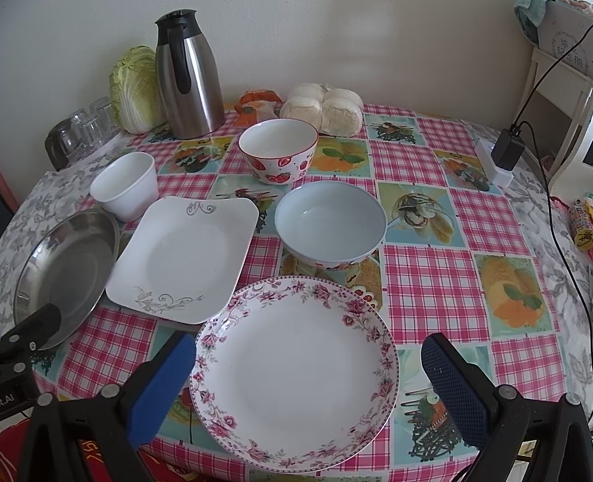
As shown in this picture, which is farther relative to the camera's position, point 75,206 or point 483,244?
point 75,206

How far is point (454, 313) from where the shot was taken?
0.843 feet

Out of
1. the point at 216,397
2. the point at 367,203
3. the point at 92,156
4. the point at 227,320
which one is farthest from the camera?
the point at 92,156

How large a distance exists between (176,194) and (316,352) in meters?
0.317

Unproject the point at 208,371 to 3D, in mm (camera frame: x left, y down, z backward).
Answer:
(81, 117, -218)

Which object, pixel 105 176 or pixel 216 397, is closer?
pixel 216 397

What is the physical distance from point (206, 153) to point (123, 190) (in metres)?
0.164

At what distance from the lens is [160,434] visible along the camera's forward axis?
18.3 centimetres

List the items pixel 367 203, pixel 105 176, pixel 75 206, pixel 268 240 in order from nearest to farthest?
1. pixel 367 203
2. pixel 268 240
3. pixel 105 176
4. pixel 75 206

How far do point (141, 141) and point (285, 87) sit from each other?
37.1 cm

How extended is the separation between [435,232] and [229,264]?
265 mm

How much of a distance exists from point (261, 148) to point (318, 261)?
0.248 meters

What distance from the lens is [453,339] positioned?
239mm

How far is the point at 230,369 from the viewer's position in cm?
22.7

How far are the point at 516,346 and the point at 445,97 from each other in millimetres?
614

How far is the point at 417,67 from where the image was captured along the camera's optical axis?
515 millimetres

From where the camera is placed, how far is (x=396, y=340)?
0.803 ft

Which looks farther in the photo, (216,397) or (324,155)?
(324,155)

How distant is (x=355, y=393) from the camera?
0.208 meters

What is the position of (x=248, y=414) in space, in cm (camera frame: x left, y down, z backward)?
(4.4, 15.0, -20.0)

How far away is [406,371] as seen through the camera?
0.224 meters

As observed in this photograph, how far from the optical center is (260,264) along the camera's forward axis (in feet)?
1.012

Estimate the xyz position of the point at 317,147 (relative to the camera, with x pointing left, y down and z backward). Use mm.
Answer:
(-36, -163, -453)
